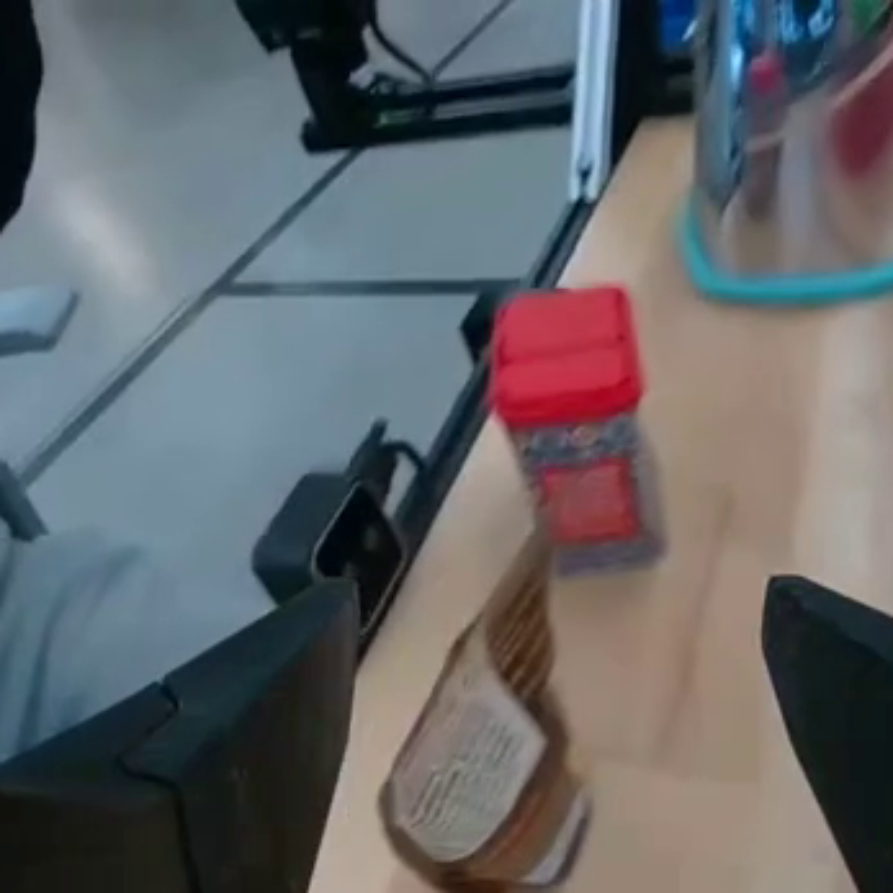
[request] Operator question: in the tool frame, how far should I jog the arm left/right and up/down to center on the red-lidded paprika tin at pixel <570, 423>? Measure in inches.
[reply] right 0.7 in and down 0.8 in
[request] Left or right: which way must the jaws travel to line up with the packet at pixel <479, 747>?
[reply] left
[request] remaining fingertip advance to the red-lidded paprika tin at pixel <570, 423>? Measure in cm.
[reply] 14.7 cm
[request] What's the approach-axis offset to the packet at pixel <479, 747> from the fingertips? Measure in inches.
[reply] 2.2 in
